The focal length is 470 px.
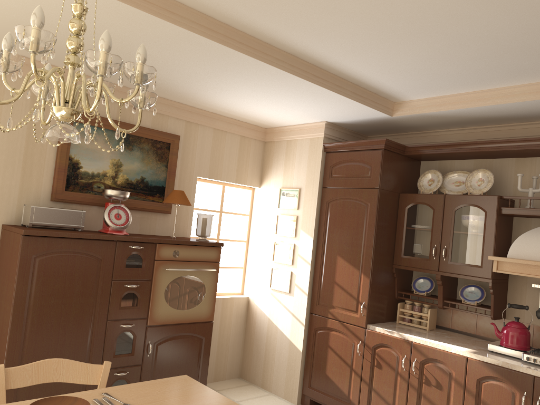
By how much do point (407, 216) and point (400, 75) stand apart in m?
1.27

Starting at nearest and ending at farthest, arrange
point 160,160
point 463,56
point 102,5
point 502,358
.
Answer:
point 102,5 → point 463,56 → point 502,358 → point 160,160

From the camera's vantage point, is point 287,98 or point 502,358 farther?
point 287,98

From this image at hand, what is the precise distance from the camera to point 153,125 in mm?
3911

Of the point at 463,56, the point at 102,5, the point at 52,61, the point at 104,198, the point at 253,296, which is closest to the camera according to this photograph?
the point at 102,5

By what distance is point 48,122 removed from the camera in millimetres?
1499

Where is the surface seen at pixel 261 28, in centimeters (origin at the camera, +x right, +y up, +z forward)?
(-5, 96, 257)

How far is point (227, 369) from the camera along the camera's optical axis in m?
4.53

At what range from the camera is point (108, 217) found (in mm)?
3363

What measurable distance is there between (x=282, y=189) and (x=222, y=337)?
153 cm

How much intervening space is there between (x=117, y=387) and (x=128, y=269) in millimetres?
1388

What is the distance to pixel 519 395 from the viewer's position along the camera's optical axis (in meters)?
2.83

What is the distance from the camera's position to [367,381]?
11.9 feet

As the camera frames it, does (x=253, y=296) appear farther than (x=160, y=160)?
Yes

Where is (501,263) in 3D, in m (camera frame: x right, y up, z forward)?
(1.57, -0.41, 3.17)

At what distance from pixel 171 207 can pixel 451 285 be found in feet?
7.86

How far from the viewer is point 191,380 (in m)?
2.17

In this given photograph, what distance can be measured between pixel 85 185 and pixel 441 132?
2.95 metres

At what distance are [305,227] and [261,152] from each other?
0.98m

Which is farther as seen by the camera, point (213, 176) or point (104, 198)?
point (213, 176)

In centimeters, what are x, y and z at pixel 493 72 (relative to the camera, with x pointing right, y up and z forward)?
(137, 79, 286)

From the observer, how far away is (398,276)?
12.9ft

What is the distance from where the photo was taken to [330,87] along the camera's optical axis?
3.23 meters
